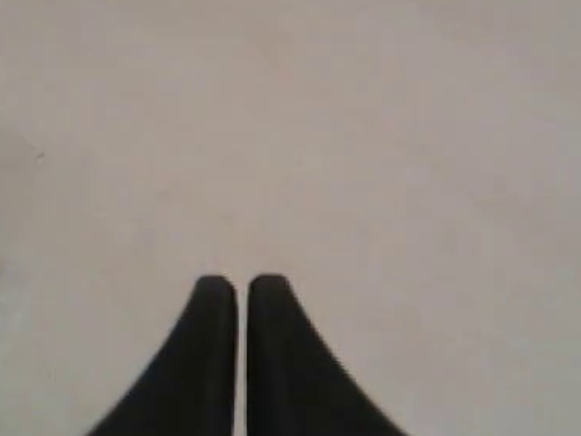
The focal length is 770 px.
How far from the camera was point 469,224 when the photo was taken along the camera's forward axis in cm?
39.2

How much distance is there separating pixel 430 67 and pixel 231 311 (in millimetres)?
326

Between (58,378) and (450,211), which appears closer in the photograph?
(58,378)

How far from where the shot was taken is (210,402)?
0.271 ft

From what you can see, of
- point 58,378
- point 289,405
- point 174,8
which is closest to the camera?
point 289,405

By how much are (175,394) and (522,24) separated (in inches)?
15.28

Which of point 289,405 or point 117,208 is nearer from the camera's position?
point 289,405

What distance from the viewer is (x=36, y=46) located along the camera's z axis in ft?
1.224

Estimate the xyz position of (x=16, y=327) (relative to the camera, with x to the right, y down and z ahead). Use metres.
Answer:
(-0.121, 0.048, 0.345)

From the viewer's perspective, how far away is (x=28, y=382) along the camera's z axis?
34.2 cm

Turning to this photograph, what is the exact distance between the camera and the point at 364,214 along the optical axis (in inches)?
15.10

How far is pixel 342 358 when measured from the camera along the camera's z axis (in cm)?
36.7

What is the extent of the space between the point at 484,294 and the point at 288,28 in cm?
16.6

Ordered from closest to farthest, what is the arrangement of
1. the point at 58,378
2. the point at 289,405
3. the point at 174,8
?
the point at 289,405
the point at 58,378
the point at 174,8

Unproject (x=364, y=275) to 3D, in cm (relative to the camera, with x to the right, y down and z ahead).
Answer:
(3.5, 2.7, 37.7)

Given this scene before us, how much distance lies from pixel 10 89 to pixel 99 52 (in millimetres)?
47

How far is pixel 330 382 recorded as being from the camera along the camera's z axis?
0.088 metres

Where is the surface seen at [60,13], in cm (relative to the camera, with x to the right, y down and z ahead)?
(-11.7, -10.4, 37.9)

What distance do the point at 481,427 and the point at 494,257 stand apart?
79 millimetres

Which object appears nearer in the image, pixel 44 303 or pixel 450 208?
pixel 44 303

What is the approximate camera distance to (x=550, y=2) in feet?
1.411

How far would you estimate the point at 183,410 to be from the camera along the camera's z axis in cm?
8.1
